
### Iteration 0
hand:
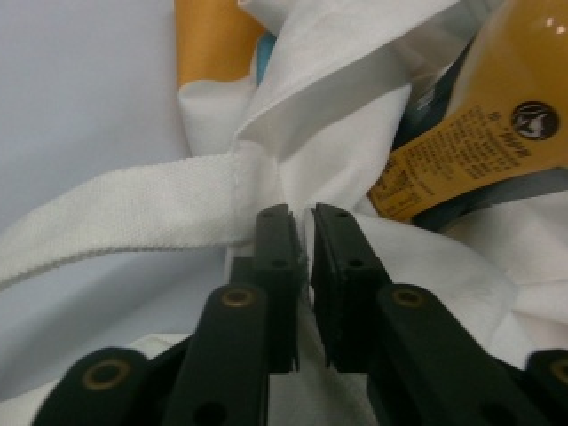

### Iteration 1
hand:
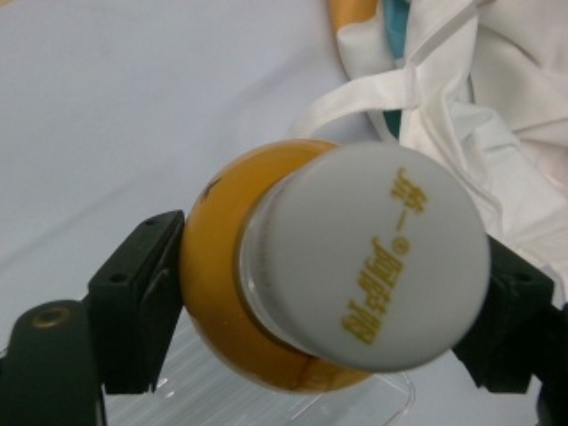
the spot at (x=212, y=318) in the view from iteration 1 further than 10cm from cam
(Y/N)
N
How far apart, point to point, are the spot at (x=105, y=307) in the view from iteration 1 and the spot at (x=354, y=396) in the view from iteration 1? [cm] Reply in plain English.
roughly 28.3cm
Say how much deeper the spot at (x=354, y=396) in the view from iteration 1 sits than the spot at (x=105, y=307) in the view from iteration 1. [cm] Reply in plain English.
23.8cm, approximately.
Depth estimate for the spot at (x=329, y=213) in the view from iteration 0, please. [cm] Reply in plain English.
Approximately 9.9cm.
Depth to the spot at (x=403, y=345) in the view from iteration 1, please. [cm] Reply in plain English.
I'd say 5.3cm.
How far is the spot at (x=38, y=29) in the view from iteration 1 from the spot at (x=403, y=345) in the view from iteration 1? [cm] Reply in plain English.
I get 33.9cm.
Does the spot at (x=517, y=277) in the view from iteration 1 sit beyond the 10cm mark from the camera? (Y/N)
N
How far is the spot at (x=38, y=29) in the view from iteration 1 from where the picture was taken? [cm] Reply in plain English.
About 27.8cm.
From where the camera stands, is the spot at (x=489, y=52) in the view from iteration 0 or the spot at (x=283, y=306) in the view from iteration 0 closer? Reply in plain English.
The spot at (x=283, y=306) in the view from iteration 0, I think.
